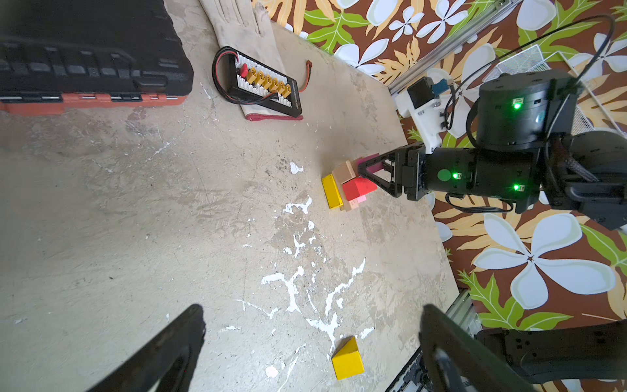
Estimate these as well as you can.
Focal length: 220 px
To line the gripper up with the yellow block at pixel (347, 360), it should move 5cm right and 26cm down.
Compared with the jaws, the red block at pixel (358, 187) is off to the right.
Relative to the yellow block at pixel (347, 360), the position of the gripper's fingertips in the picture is higher.
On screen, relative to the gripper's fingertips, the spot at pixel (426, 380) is lower.
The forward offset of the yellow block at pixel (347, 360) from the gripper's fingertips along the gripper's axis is 12cm.
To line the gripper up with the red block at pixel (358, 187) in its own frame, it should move 8cm right and 7cm down.
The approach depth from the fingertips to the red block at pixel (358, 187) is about 27cm.
